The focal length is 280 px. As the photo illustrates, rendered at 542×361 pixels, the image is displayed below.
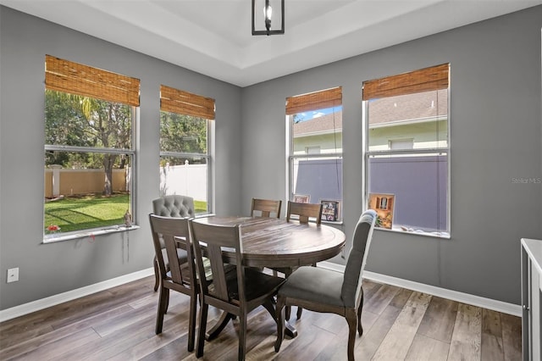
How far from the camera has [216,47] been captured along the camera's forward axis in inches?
138

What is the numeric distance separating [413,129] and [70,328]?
379cm

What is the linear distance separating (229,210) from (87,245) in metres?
2.04

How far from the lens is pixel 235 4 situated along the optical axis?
287 centimetres

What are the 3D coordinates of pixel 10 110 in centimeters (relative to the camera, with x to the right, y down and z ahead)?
(-228, -61, 243)

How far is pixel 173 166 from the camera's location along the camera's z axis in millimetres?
3762

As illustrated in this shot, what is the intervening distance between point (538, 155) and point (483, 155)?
37 cm

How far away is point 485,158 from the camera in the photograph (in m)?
2.64

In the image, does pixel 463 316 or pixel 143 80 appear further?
pixel 143 80

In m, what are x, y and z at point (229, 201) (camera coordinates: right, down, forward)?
(-0.68, 0.34, 4.50)

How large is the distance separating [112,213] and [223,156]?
1787mm

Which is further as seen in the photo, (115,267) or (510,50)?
(115,267)

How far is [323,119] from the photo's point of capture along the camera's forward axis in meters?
3.83

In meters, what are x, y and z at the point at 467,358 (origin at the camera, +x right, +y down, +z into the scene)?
(1.35, 1.22, 1.91)

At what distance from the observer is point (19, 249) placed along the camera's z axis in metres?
2.49

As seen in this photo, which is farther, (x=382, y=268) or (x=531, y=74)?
(x=382, y=268)

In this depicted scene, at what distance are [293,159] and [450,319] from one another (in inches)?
103

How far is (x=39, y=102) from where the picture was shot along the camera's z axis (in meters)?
2.60

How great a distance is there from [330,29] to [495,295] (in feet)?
10.2

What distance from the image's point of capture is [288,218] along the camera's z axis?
3.07m

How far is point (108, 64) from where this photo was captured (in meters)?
3.06
